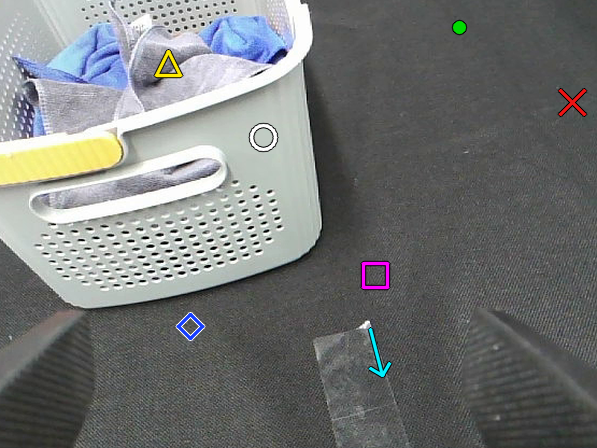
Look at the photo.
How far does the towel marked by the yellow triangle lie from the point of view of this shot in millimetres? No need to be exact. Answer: Approx. 449 millimetres.
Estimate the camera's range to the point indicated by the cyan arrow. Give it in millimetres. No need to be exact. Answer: Approx. 373 millimetres.
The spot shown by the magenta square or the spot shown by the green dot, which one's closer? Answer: The spot shown by the magenta square.
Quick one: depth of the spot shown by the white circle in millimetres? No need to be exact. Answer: Approx. 324 millimetres.
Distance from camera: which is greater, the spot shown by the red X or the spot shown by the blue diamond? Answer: The spot shown by the red X.
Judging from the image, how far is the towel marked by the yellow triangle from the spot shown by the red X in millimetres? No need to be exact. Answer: Approx. 376 millimetres.
